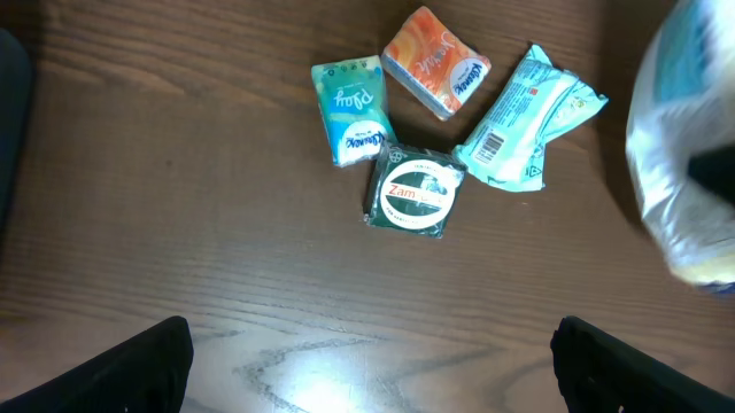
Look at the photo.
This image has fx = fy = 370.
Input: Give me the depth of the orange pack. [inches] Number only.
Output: 11.1
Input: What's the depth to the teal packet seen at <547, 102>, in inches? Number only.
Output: 11.4
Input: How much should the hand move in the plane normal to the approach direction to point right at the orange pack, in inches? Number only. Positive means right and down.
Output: 1.8, -1.9
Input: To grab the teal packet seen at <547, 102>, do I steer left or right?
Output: right
